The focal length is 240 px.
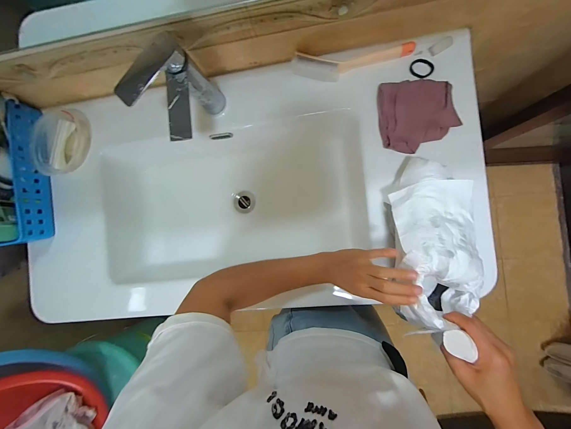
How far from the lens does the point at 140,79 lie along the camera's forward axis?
35.9 cm

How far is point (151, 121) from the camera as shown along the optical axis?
615mm

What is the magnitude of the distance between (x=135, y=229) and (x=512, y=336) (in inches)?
64.06

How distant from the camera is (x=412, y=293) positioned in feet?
1.095

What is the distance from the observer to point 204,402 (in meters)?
0.211

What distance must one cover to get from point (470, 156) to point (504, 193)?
1009 millimetres

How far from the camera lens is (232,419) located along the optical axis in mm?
199

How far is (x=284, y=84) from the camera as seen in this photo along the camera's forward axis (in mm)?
506

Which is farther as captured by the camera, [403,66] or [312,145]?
[312,145]

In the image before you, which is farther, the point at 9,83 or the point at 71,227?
the point at 71,227

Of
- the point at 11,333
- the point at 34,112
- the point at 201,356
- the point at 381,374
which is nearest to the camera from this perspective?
the point at 201,356

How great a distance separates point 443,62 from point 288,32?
0.296 m

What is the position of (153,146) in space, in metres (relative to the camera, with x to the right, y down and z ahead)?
(-0.348, -0.180, 0.642)

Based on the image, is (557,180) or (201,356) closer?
(201,356)

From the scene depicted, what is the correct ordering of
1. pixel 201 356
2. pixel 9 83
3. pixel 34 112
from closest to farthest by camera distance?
pixel 201 356, pixel 9 83, pixel 34 112

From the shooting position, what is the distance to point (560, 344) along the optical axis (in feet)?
3.617

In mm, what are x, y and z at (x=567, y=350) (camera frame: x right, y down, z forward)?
(1240, 600, 1072)

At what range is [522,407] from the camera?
0.289 meters

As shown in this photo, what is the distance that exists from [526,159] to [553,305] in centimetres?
70.6

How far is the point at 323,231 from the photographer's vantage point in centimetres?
62.7

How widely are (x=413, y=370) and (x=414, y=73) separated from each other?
1.372 meters

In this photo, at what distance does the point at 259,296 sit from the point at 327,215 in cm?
30.1

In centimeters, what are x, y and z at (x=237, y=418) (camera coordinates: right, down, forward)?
(-4.0, 16.7, 20.0)
